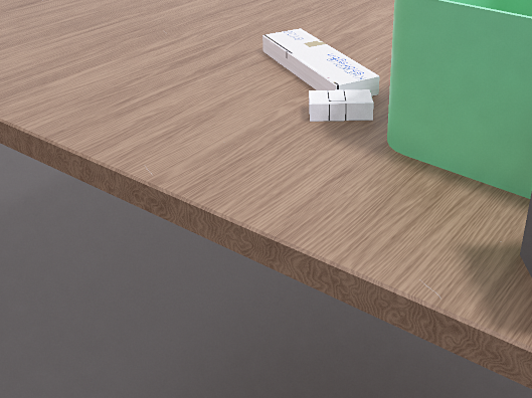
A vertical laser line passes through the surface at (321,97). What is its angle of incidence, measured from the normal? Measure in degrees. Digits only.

1

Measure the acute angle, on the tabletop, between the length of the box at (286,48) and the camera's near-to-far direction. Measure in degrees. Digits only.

23

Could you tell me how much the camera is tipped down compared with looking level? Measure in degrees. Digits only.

32

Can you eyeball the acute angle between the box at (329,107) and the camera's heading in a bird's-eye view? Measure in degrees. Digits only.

87

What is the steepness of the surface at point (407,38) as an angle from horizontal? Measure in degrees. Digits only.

90

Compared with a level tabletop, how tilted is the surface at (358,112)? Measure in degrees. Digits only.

90

